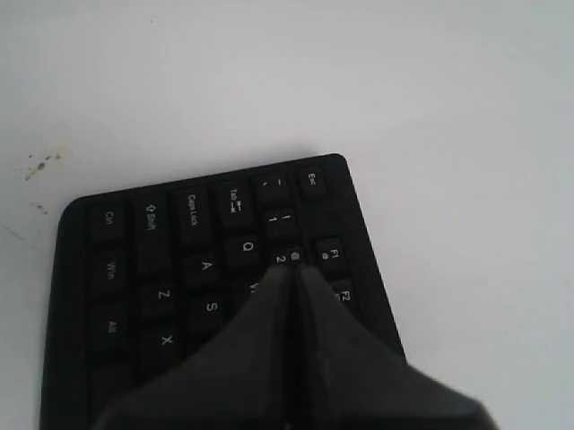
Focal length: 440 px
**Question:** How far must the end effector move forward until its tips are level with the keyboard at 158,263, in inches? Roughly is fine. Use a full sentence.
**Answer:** For the fingertips to be even with the keyboard at 158,263, the arm must advance 3 in.

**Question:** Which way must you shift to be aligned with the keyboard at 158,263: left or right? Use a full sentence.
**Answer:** For alignment with the keyboard at 158,263, the direction of travel is left.

